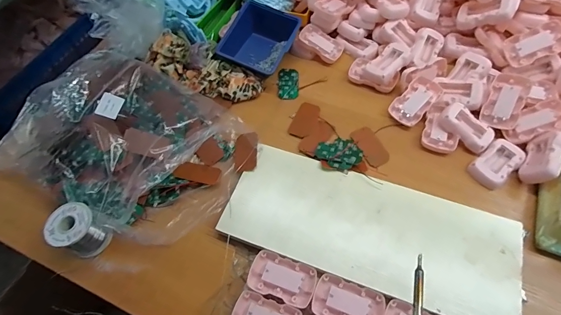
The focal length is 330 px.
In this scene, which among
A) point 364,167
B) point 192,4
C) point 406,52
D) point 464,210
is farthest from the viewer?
point 192,4

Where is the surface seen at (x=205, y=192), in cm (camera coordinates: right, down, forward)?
(-12.0, 5.6, 52.6)

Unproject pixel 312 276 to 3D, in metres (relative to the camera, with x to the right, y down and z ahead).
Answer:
(0.043, 0.161, 0.444)

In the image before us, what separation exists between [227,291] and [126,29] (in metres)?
0.489

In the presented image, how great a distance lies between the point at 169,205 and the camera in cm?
51.5

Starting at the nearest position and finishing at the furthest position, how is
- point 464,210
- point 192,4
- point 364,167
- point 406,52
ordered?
point 464,210, point 364,167, point 406,52, point 192,4

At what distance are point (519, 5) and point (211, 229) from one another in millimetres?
640

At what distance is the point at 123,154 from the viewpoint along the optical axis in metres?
0.512

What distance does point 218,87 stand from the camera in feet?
2.048

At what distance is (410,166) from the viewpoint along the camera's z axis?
538 mm

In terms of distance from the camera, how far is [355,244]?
0.461 metres

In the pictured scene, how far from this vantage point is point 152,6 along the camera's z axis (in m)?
0.579

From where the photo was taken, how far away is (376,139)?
56.2 centimetres

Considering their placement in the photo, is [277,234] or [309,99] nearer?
[277,234]

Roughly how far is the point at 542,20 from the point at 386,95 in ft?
0.936

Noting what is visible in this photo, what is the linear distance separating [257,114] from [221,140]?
0.265 ft

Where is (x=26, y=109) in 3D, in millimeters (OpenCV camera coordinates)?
(-419, -79, 542)

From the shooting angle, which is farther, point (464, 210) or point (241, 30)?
point (241, 30)

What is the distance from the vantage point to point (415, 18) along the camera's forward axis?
2.075 ft

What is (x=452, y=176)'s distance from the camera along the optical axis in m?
0.524

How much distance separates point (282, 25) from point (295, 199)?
396 millimetres

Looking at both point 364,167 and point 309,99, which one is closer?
point 364,167

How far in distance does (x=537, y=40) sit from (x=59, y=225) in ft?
2.613
